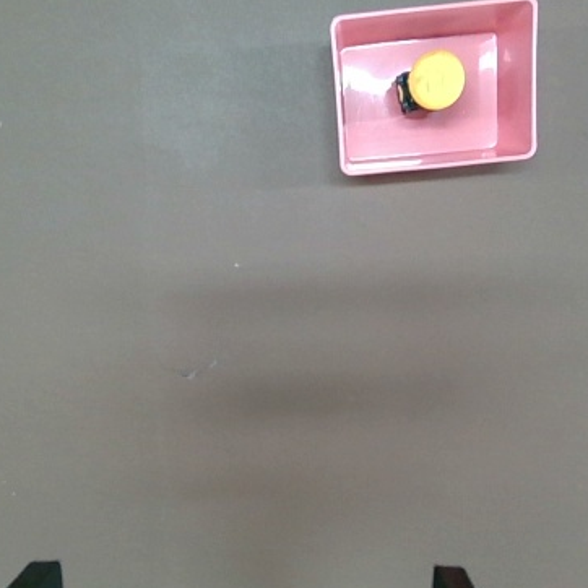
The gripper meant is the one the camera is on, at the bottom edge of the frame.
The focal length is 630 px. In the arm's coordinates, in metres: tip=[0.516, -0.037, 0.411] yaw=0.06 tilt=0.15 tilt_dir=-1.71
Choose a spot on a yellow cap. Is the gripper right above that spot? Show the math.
Yellow cap: at (437, 75)
Going straight down, the gripper lands at: (291, 301)
Error right in the image ≈ 0.106 m
Error up in the image ≈ 0.174 m
Image right, in the arm's axes = (cos(yaw), sin(yaw)) = (cos(0.06), sin(0.06)) = (0.998, 0.060)
Image up, in the arm's axes = (-sin(yaw), cos(yaw)) = (-0.060, 0.998)
Move = error right * image right + error up * image up = 0.106 * (0.998, 0.060) + 0.174 * (-0.060, 0.998) = (0.095, 0.180) m
Goal = tip + move = (0.516, -0.037) + (0.095, 0.180) = (0.611, 0.143) m
Length of the move = sqrt(0.095^2 + 0.180^2) = 0.204 m
Lined up (within 0.02 m)? 0.204 >= 0.02, so no
